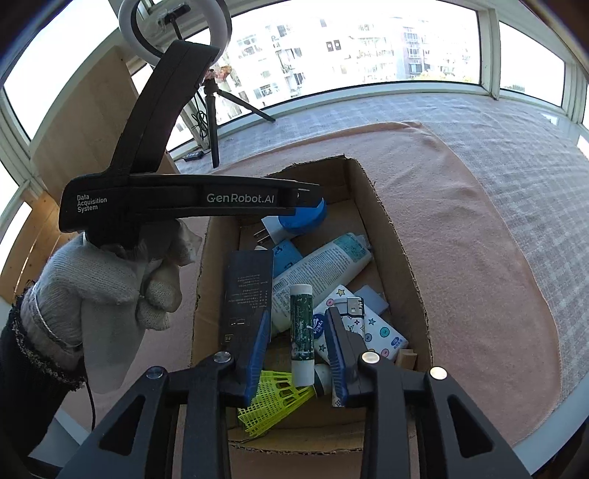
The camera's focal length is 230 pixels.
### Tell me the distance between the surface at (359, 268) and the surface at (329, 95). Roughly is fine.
roughly 20 inches

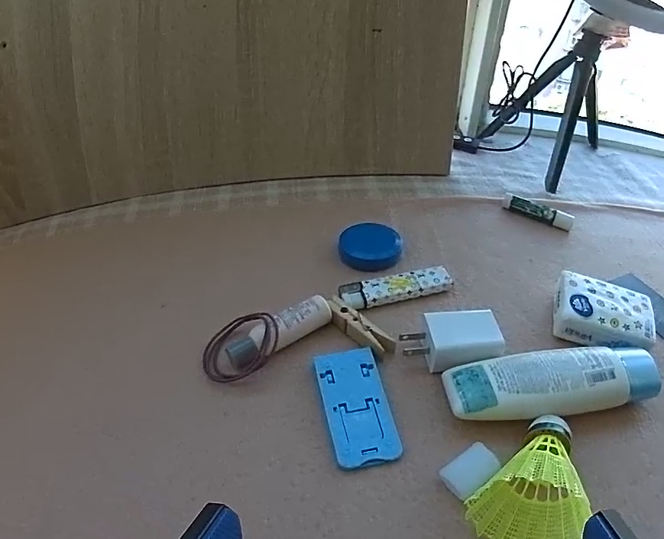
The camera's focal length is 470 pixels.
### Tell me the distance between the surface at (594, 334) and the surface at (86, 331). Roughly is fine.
roughly 15 inches

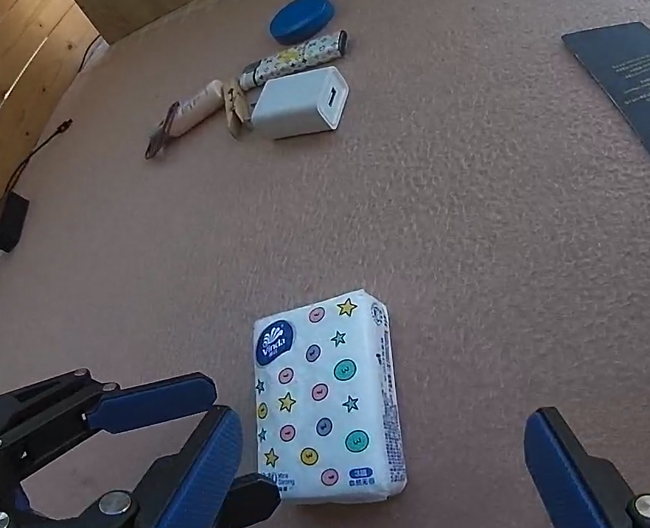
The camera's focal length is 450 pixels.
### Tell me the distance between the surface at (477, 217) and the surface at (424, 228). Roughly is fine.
roughly 1 inch

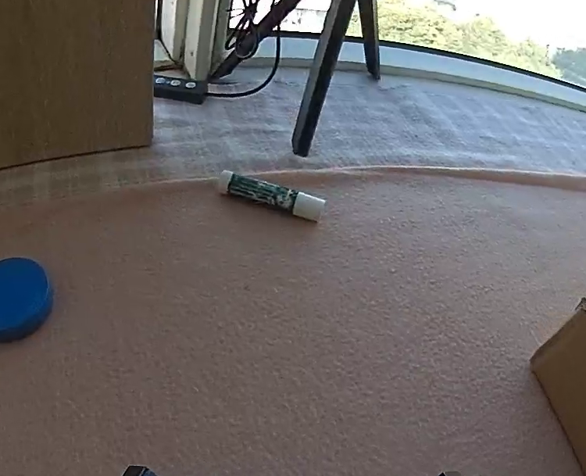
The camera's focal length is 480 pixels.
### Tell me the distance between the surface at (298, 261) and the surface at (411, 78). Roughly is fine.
roughly 14 inches

